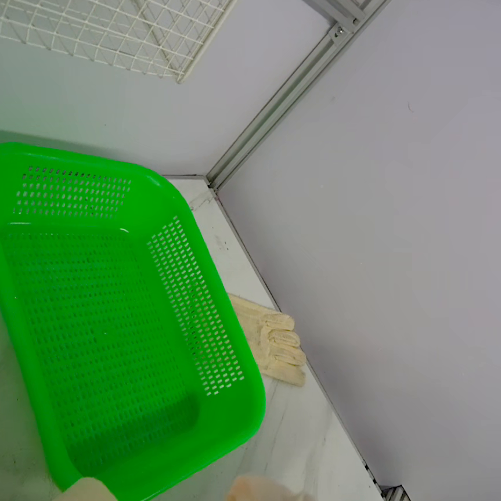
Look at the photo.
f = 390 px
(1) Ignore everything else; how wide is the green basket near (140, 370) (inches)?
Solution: 10.3 in.
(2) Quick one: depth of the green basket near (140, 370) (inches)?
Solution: 20.3 in.
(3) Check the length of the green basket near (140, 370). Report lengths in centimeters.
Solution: 37.5 cm.
